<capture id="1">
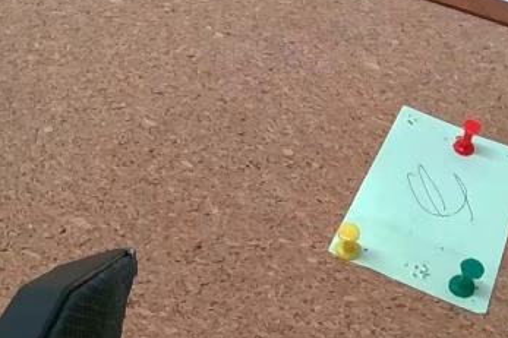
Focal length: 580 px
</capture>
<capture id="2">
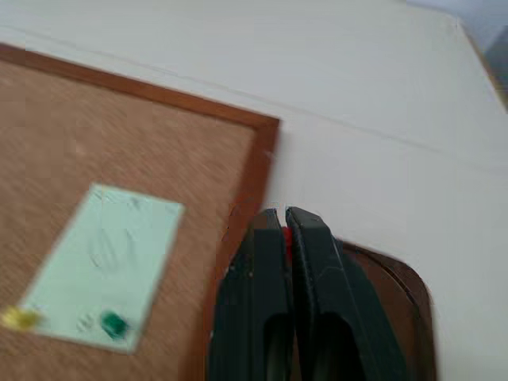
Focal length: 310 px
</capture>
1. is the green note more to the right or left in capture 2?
Left
